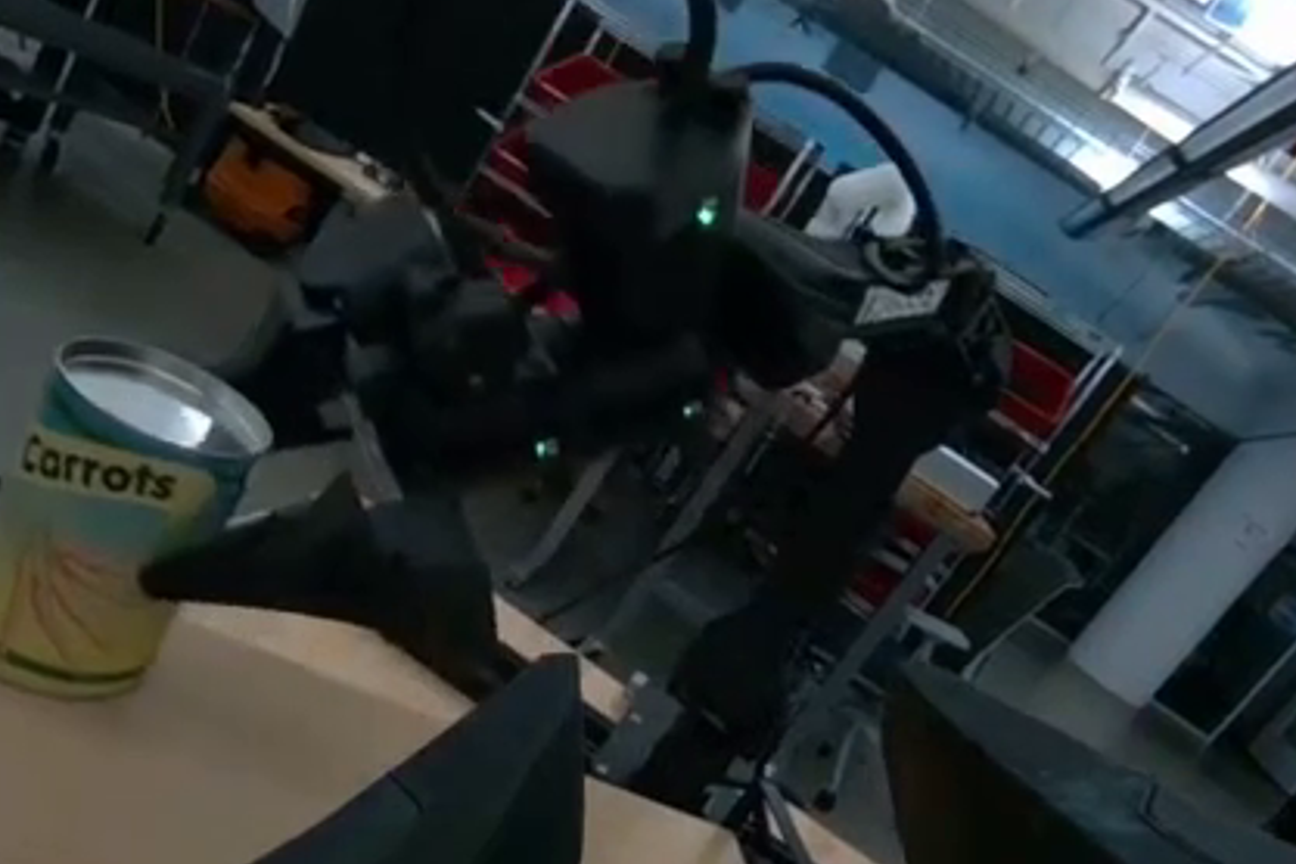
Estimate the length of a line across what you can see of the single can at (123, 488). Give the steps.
Actual size: about 11.7 cm
Opposite edges: (34, 692), (180, 362)
Size in pixels = sqrt((180 - 34)^2 + (692 - 362)^2) = 361 px
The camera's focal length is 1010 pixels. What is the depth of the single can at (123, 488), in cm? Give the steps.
Depth = focal length * actual size / size in pixels = 1010 * 11.7 / 361 = 32.7 cm
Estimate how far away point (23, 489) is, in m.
0.29
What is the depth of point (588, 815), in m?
0.44
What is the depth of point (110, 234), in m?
3.94
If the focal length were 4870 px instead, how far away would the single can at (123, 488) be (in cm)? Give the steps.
Depth = focal length * actual size / size in pixels = 4870 * 11.7 / 361 = 157.8 cm
